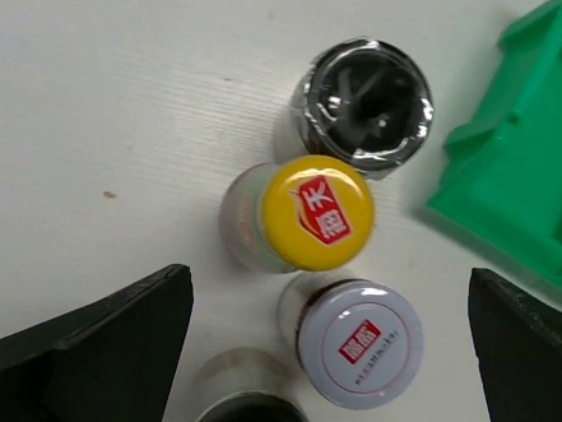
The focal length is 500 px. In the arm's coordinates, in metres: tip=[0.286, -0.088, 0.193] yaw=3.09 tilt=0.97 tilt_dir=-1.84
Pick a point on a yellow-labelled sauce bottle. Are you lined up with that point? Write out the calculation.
Yellow-labelled sauce bottle: pixel (300, 214)
Spot straight below the gripper: (327, 276)
Offset right in the image: about -0.010 m
Offset up in the image: about 0.018 m
Image right, in the arm's axes = (cos(yaw), sin(yaw)) = (cos(3.09), sin(3.09)) = (-0.999, 0.052)
Image up, in the arm's axes = (-sin(yaw), cos(yaw)) = (-0.052, -0.999)
Move = offset right * image right + offset up * image up = -0.010 * (-0.999, 0.052) + 0.018 * (-0.052, -0.999) = (0.009, -0.019) m
Target = tip + move = (0.286, -0.088) + (0.009, -0.019) = (0.295, -0.107) m
Distance to move = sqrt(0.009^2 + (-0.019)^2) = 0.021 m
Lined up (within 0.02 m)? 0.021 >= 0.02, so no
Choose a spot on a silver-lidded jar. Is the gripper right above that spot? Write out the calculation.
Silver-lidded jar: pixel (360, 110)
Spot straight below the gripper: (327, 276)
Offset right in the image: about 0.032 m
Offset up in the image: about 0.071 m
Image right, in the arm's axes = (cos(yaw), sin(yaw)) = (cos(3.09), sin(3.09)) = (-0.999, 0.052)
Image up, in the arm's axes = (-sin(yaw), cos(yaw)) = (-0.052, -0.999)
Move = offset right * image right + offset up * image up = 0.032 * (-0.999, 0.052) + 0.071 * (-0.052, -0.999) = (-0.036, -0.069) m
Target = tip + move = (0.286, -0.088) + (-0.036, -0.069) = (0.250, -0.157) m
Distance to move = sqrt((-0.036)^2 + (-0.069)^2) = 0.078 m
Lined up (within 0.02 m)? 0.078 >= 0.02, so no
